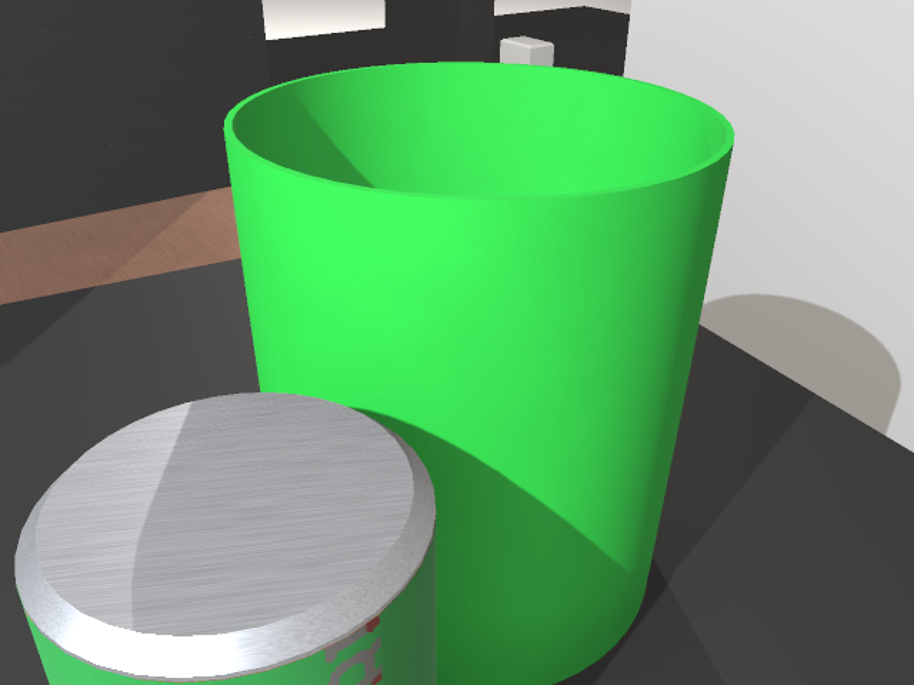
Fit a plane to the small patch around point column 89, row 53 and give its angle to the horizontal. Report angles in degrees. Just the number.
90
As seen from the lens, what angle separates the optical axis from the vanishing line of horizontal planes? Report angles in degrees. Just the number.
30
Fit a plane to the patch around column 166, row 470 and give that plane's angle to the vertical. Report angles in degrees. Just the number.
90
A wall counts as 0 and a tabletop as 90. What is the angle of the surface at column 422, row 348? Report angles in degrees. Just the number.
1
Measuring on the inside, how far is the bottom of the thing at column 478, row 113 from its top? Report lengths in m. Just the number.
0.146
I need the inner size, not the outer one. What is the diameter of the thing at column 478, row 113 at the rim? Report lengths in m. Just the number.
0.126
